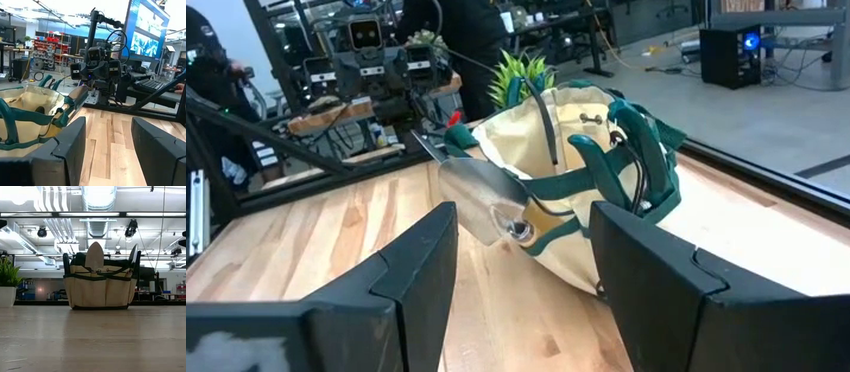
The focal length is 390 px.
If the gripper were to line up with the grey metal blade near (486, 197), would it shift left or right? Reply in plain English.
Left, as far as I can tell.
Looking down the gripper's axis, how far ahead of the tips is the grey metal blade near (486, 197)? In centimetres, please. Reply in plain English.
Close to 11.4cm.
